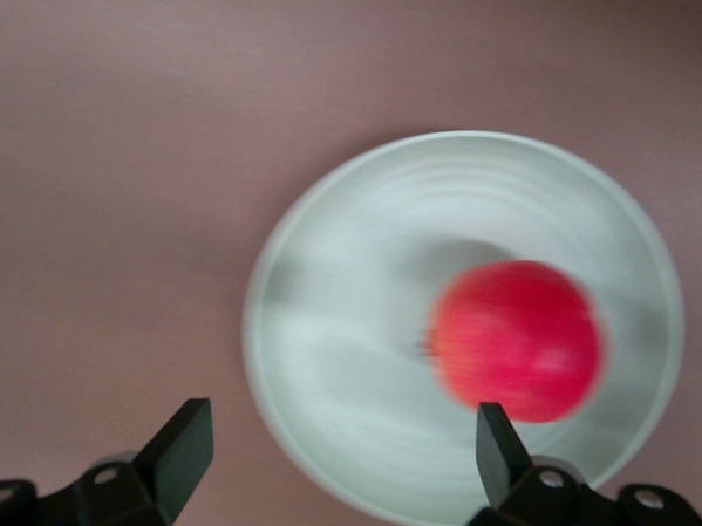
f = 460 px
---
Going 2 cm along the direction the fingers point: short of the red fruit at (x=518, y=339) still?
yes
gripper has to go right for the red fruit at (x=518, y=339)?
yes
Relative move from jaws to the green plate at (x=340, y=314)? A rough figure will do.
left by 1 cm / up by 1 cm / forward by 10 cm
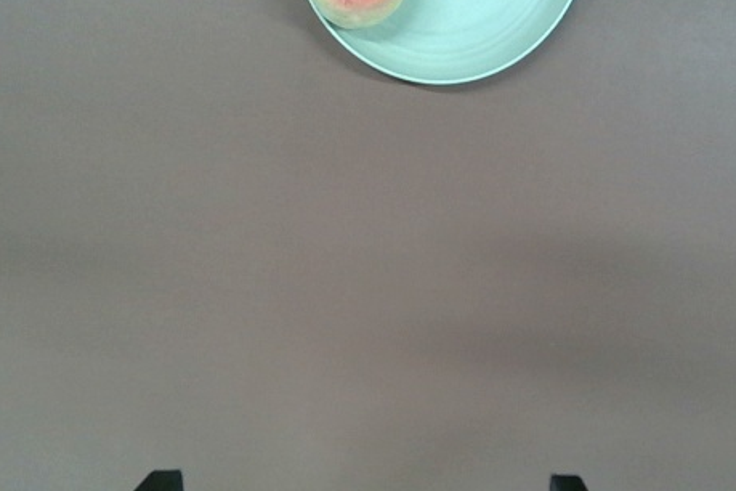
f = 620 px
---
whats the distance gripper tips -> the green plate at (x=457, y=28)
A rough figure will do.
42 cm
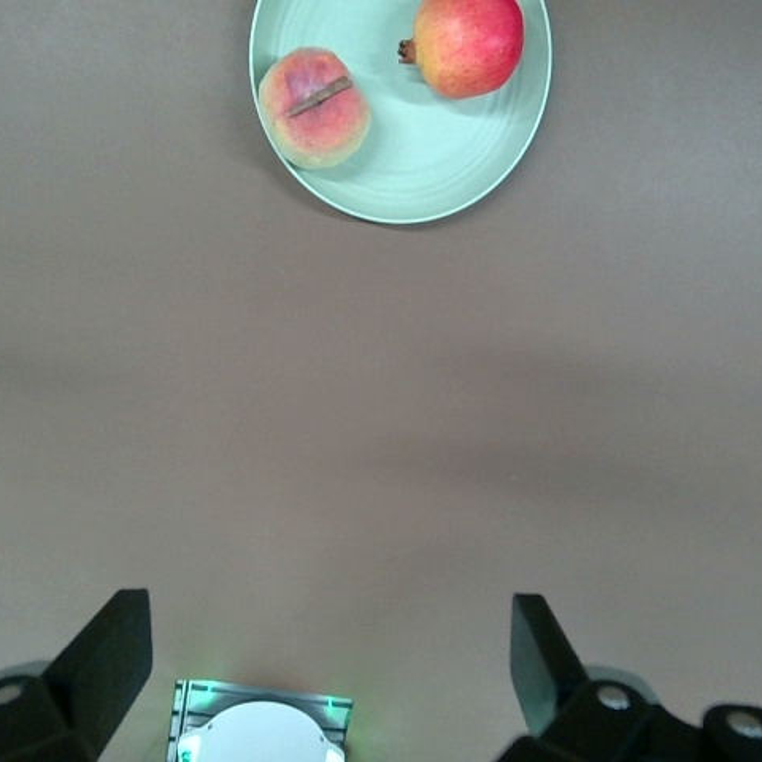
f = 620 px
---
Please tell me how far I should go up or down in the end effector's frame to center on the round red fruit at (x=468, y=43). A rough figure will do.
up by 26 cm
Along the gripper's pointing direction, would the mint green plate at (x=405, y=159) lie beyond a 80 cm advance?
no
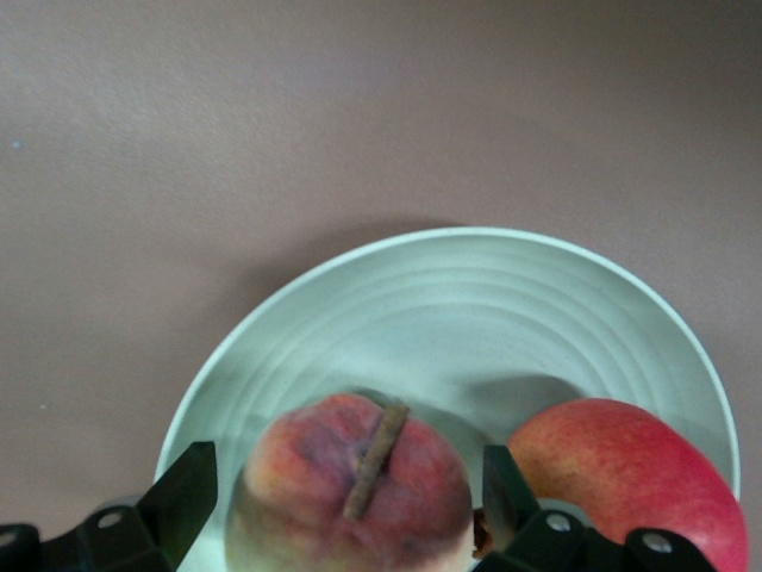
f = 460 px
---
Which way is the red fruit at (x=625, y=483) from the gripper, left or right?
right
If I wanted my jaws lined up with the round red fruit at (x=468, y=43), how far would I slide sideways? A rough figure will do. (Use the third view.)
right by 7 cm
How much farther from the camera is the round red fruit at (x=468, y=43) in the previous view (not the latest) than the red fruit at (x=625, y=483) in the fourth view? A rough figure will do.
27 cm
